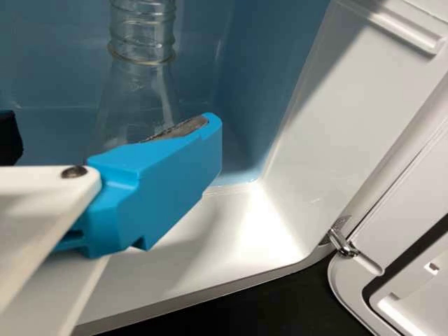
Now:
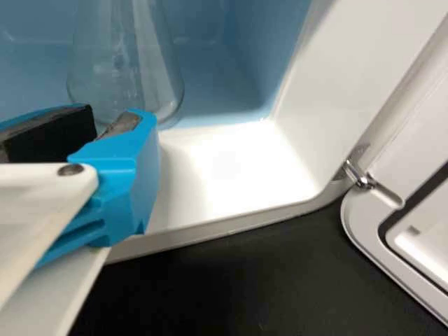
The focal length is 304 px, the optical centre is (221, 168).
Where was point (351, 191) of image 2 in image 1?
[336, 255]
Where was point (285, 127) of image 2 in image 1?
[275, 189]
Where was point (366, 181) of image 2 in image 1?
[348, 249]
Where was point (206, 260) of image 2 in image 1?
[201, 325]
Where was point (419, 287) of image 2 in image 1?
out of view
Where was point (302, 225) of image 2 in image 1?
[291, 284]
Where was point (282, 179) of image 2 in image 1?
[272, 241]
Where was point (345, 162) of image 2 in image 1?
[330, 229]
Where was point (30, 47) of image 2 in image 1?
[36, 111]
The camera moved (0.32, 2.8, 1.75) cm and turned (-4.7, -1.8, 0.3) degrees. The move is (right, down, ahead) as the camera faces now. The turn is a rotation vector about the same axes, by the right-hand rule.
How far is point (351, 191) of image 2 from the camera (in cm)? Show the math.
In image 1: (336, 255)
Lens distortion: small
With the camera's turn undone = (336, 255) rotated by (4.7, 1.8, -0.3) degrees = (345, 229)
Shift in y = 229 − 191 = 38 px
Pixels from centre = 229 − 168 = 61 px
Depth = (focal length × move down − pixels from centre × move ahead) / shift = (304 × 2.8 − 61 × 1.75) / 38 = (851.2 − 106.75) / 38 = 744.45 / 38 = 19.6 cm
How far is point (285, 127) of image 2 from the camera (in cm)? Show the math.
In image 1: (275, 189)
Lens distortion: small
With the camera's turn undone = (275, 189) rotated by (4.7, 1.8, -0.3) degrees = (285, 164)
Shift in y = 164 − 127 = 37 px
Pixels from centre = 164 − 168 = -4 px
Depth = (focal length × move down − pixels from centre × move ahead) / shift = (304 × 2.8 − (-4) × 1.75) / 37 = (851.2 − (-7)) / 37 = 858.2 / 37 = 23.2 cm
